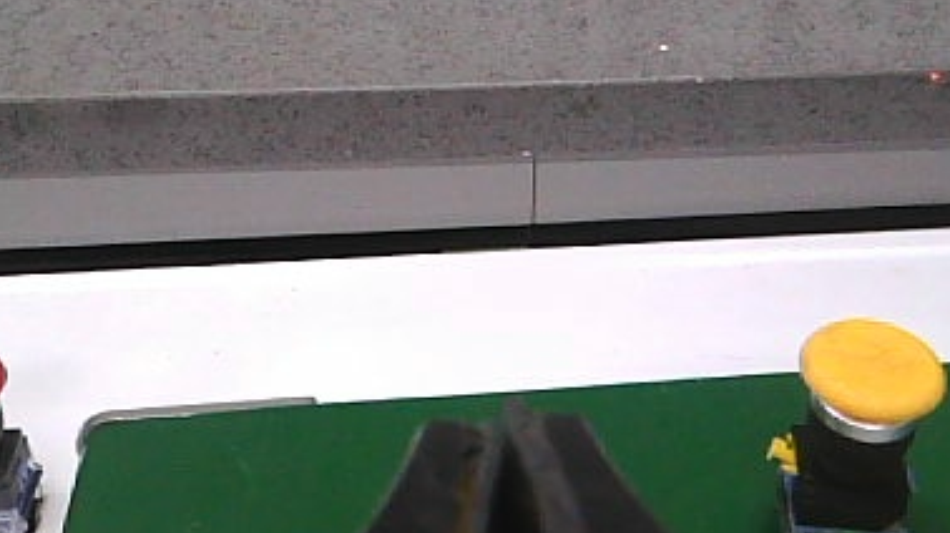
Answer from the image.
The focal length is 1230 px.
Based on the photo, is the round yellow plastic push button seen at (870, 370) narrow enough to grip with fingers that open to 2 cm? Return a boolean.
false

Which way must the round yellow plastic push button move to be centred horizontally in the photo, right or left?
left

